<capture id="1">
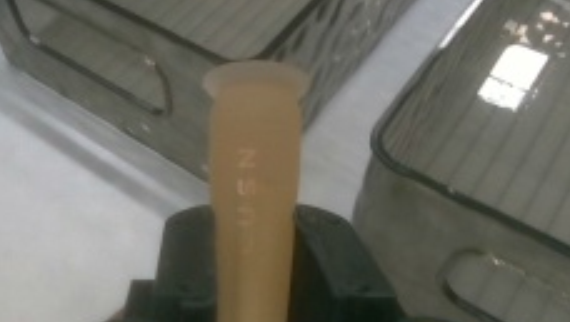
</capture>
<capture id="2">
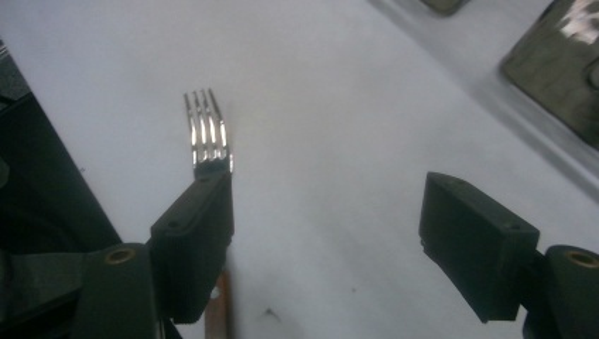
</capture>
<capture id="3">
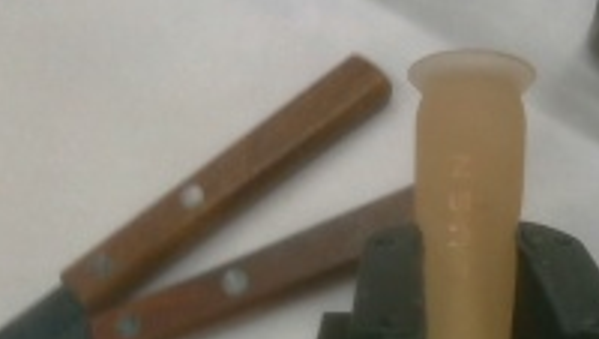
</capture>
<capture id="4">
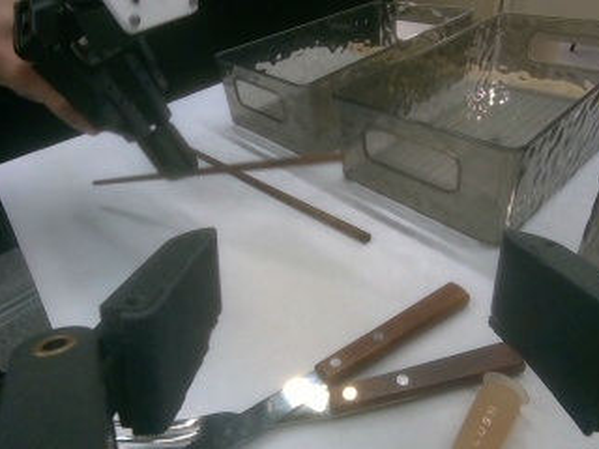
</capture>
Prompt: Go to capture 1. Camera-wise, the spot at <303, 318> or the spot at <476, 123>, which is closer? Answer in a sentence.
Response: From the camera's viewpoint, the closer of the spot at <303, 318> and the spot at <476, 123> is the spot at <303, 318>.

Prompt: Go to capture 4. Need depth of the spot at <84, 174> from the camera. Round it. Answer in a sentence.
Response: The picture puts the spot at <84, 174> at a depth of 0.44 m.

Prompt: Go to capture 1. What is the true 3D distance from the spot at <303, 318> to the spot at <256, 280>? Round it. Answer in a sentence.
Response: The distance of the spot at <303, 318> from the spot at <256, 280> is about 0.01 m.

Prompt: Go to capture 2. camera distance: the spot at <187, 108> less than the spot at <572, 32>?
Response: nope

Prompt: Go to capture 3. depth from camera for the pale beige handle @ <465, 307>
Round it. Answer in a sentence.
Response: The camera sees the pale beige handle @ <465, 307> at a depth of 0.08 m.

